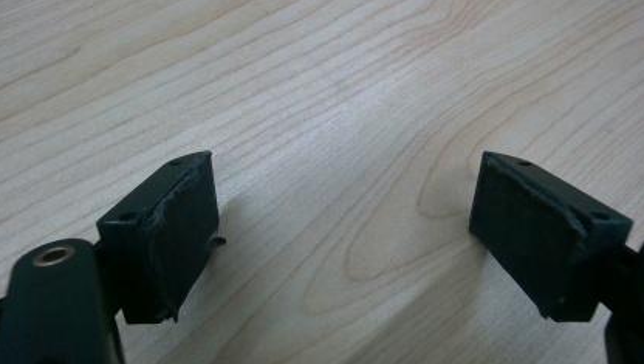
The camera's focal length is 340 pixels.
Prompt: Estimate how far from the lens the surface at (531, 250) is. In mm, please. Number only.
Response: 63

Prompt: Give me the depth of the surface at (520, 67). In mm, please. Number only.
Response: 127

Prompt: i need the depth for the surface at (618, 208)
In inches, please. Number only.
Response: 4.1

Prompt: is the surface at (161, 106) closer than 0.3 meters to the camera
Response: yes

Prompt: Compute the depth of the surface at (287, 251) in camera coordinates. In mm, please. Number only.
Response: 96

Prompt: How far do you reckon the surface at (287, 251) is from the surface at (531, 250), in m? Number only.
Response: 0.060

